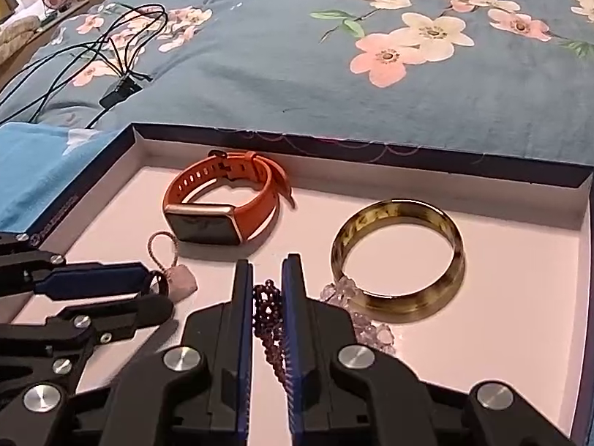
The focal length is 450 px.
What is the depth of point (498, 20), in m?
0.484
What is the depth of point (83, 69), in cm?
82.4
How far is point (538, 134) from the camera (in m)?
0.328
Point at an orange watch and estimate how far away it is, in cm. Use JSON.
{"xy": [222, 225], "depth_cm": 23.1}
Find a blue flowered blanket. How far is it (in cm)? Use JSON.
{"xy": [507, 0], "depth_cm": 55.2}
